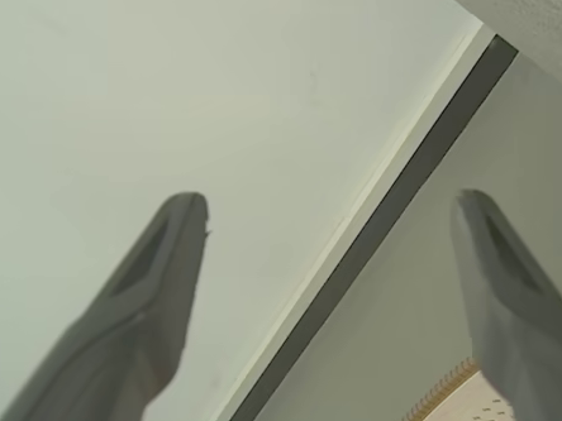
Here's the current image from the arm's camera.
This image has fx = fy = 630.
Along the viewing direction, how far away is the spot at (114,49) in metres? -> ~0.618 metres
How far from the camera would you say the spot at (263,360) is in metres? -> ~0.917 metres
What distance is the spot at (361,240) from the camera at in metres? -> ~0.809 metres
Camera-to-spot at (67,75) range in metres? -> ~0.629 metres
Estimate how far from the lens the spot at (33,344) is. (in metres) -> ~0.837 metres
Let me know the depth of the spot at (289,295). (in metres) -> ~0.858 metres
